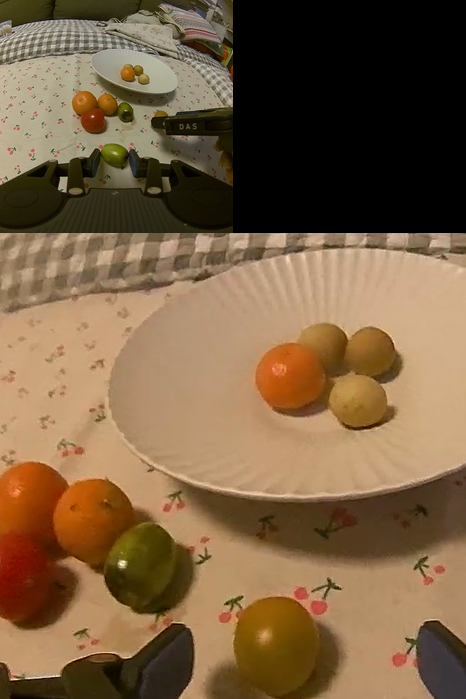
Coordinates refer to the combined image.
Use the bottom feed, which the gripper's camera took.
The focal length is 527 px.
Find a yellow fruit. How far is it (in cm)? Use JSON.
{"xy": [276, 645], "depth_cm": 16.1}
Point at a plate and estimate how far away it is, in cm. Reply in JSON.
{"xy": [194, 393], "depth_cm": 26.0}
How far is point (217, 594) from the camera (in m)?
0.201
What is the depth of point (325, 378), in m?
0.258
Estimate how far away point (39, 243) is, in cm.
41.7
